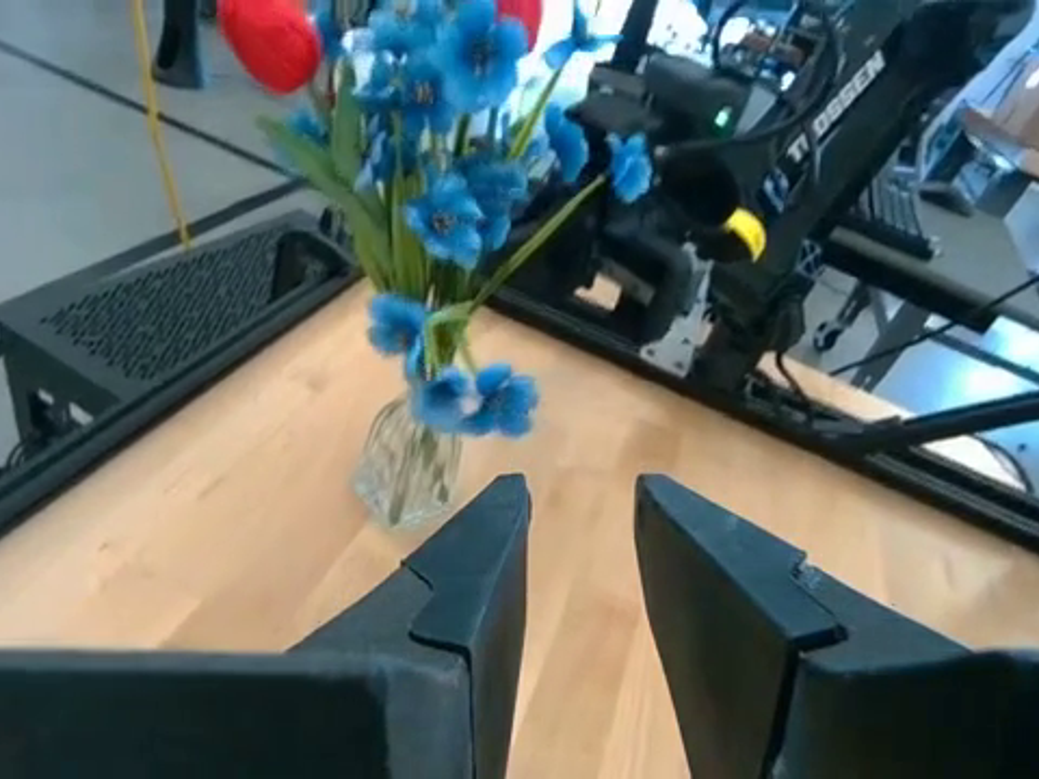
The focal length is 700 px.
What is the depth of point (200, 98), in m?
3.52
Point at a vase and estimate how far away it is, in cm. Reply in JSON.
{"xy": [408, 466], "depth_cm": 46.8}
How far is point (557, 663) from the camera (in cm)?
43.4
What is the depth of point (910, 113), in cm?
52.2
